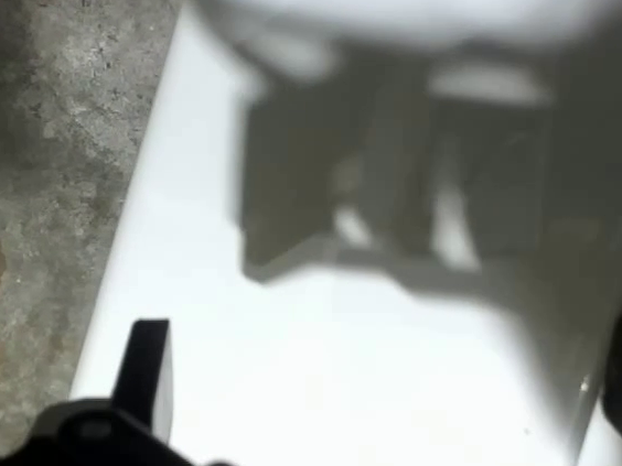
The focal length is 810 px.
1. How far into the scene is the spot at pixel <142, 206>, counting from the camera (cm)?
Approximately 21.0 centimeters.
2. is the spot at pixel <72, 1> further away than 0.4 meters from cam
Yes.
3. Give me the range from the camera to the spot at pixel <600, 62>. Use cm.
Depth: 16.5 centimeters.
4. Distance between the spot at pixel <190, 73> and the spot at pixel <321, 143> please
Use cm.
I get 3.9 centimeters.
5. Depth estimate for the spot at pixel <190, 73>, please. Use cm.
I'd estimate 19.9 centimeters.
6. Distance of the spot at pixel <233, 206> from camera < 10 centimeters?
No.
